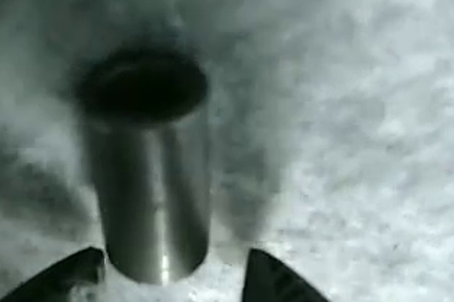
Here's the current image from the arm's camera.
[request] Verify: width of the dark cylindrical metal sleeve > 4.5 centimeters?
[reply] no
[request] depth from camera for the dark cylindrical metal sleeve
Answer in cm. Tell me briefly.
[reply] Somewhere near 9.4 centimeters.
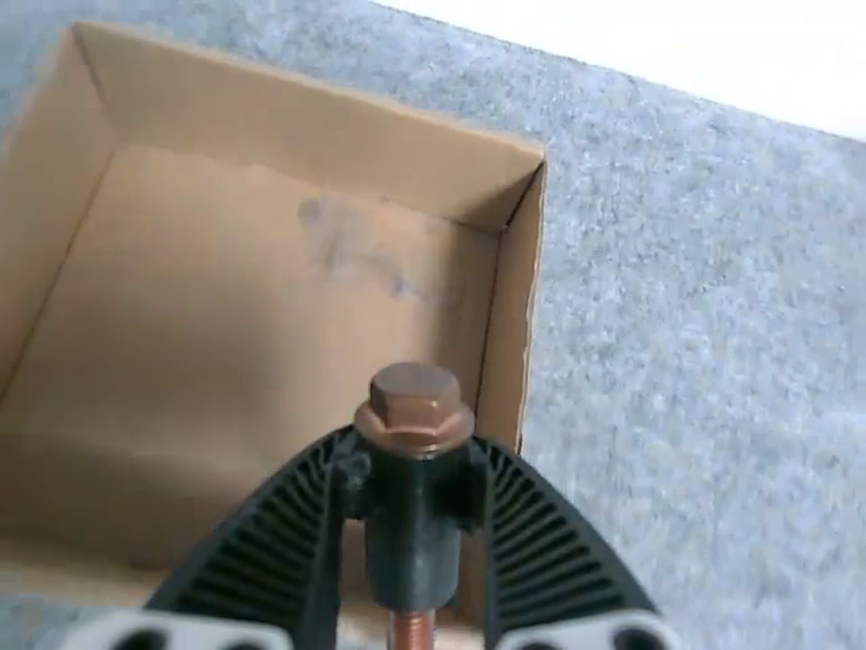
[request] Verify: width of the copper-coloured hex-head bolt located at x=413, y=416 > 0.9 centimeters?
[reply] yes
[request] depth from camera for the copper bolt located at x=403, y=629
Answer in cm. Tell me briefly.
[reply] Somewhere near 12.1 centimeters.
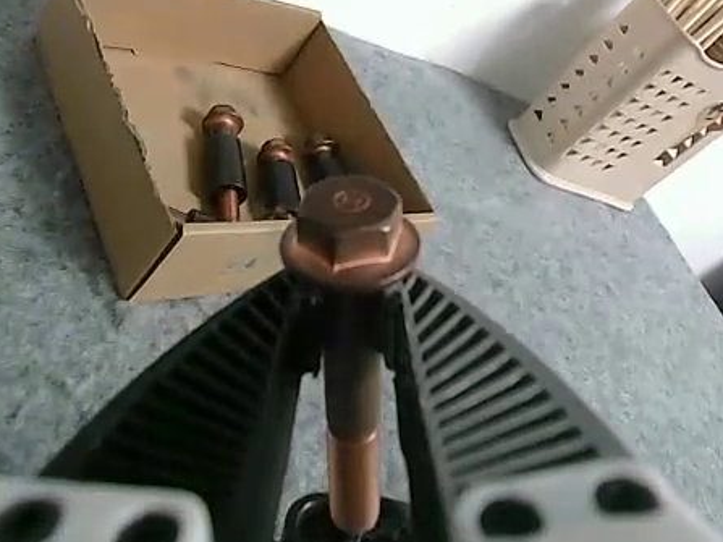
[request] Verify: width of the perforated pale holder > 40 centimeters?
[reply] no
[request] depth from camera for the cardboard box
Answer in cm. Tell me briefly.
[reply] Somewhere near 39.5 centimeters.
